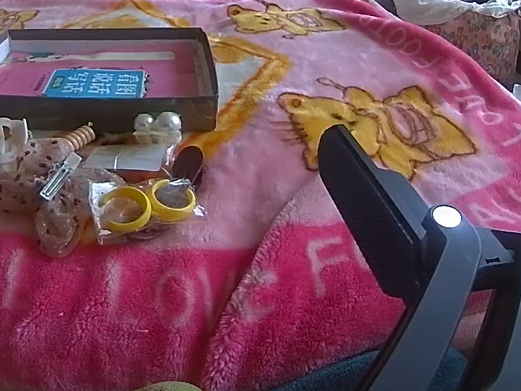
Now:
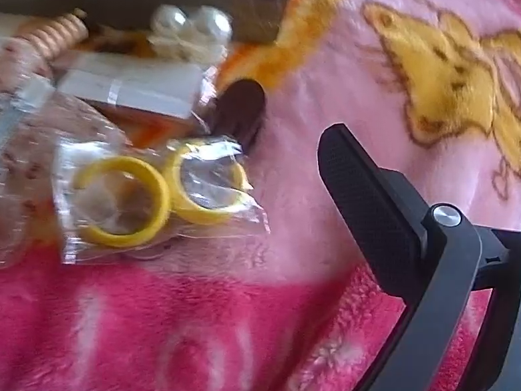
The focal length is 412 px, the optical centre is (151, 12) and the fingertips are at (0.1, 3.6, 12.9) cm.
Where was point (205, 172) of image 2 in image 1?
[170, 193]
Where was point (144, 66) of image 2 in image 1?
[131, 148]
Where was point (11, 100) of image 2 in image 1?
[60, 166]
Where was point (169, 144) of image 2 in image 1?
[149, 182]
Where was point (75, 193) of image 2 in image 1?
[100, 208]
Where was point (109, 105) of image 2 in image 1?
[114, 169]
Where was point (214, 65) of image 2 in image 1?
[174, 144]
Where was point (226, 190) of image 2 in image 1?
[183, 200]
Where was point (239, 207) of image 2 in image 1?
[191, 208]
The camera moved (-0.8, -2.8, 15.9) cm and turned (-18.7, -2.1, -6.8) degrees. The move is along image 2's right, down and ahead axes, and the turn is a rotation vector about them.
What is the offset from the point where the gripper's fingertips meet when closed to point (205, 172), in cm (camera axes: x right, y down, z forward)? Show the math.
Same point in image 1: (170, 193)
Lens distortion: too large to triangulate
Depth by eye: about 16.2 cm
Right of the camera: about 2.3 cm
Down from the camera: about 6.7 cm
Offset = (right, down, depth) - fingertips = (2.3, 6.7, 16.2) - (0.1, 3.6, 12.9) = (2.2, 3.1, 3.3) cm
Would the fingertips close on that exact spot? no
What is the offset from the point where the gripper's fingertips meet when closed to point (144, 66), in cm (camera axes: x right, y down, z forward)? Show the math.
Same point in image 1: (131, 148)
Lens distortion: too large to triangulate
Depth by eye: about 21.7 cm
Right of the camera = (x - centre x) * depth / focal length = (144 - 151) * 21.7 / 412 = -0.4 cm
Down from the camera = (y - centre y) * depth / focal length = (66 - 12) * 21.7 / 412 = 2.8 cm
Offset = (right, down, depth) - fingertips = (-0.4, 2.8, 21.7) - (0.1, 3.6, 12.9) = (-0.5, -0.8, 8.8) cm
Would the fingertips close on that exact spot? no
